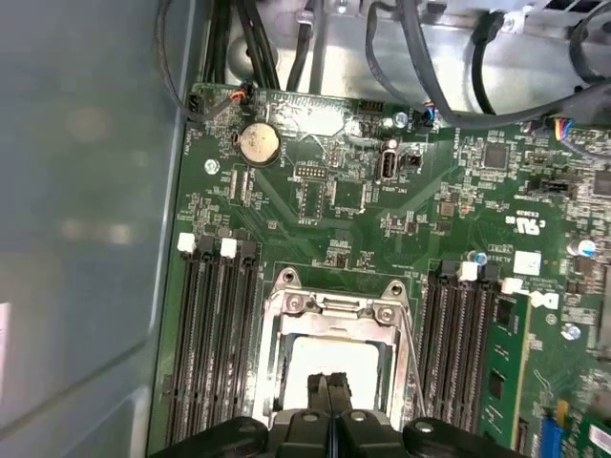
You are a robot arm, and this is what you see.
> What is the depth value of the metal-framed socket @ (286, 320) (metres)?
0.189
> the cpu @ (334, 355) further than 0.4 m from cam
no
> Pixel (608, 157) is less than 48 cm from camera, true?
yes
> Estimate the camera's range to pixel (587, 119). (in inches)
8.1
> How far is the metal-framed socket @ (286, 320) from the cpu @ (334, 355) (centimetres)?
2.9
